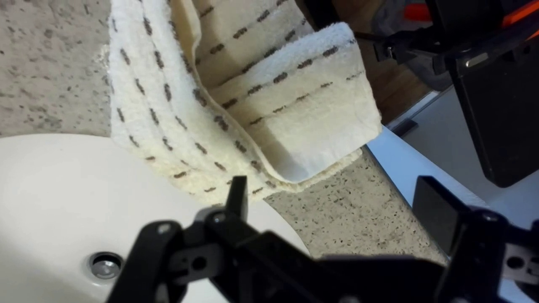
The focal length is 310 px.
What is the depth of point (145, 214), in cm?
30.1
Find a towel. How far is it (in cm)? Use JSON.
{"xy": [242, 100], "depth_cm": 20.4}
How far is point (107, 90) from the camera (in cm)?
21.9
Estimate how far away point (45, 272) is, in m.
0.340
